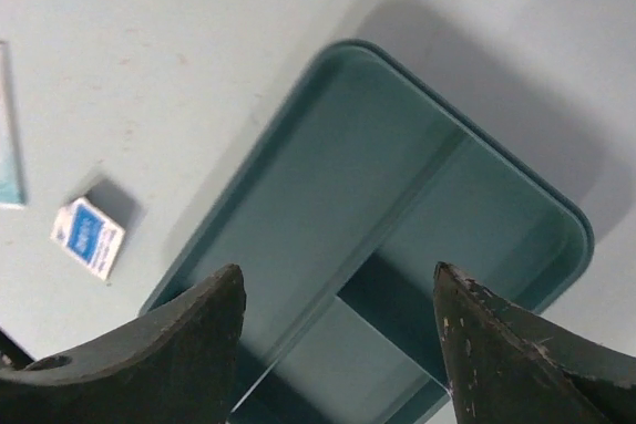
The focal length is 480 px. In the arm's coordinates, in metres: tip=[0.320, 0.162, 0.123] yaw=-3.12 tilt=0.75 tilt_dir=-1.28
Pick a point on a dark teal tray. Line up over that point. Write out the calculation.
Dark teal tray: pixel (376, 190)
Where the gripper would land: (388, 217)
Error right in the image ~ -0.007 m
Error up in the image ~ 0.014 m
Image right, in the arm's axes = (cos(yaw), sin(yaw)) = (cos(-3.12), sin(-3.12)) = (-1.000, -0.022)
Image up, in the arm's axes = (-sin(yaw), cos(yaw)) = (0.022, -1.000)
Move = error right * image right + error up * image up = -0.007 * (-1.000, -0.022) + 0.014 * (0.022, -1.000) = (0.007, -0.014) m
New position = tip + move = (0.320, 0.162) + (0.007, -0.014) = (0.327, 0.148) m
Length of the move = sqrt(0.007**2 + (-0.014)**2) = 0.016 m
Lined up before the move (within 0.02 m)? 0.016 < 0.02, so yes
